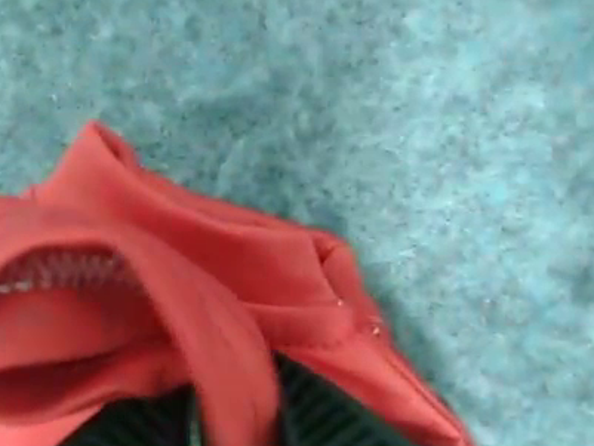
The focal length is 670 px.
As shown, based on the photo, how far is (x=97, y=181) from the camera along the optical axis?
0.125 meters

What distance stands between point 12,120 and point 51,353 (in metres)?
0.052

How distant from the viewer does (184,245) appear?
0.421 ft

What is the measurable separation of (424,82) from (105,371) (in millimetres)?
84

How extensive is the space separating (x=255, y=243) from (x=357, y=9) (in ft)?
0.166

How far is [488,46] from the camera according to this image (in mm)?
139

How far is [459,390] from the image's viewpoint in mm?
158

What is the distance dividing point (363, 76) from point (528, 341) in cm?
6.9

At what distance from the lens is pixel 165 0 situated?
13.5cm

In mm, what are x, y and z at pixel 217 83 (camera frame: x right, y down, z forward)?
(-16, -28, 138)

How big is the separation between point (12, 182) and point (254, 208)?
0.170 feet

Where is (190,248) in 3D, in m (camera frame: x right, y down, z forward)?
(-0.021, 0.005, 0.129)

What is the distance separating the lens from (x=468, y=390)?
0.157 m

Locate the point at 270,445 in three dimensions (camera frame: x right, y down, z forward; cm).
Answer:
(-0.5, 3.9, 11.7)

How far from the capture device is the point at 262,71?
5.42 inches

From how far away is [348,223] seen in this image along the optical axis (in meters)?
0.147

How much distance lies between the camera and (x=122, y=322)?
12.1cm
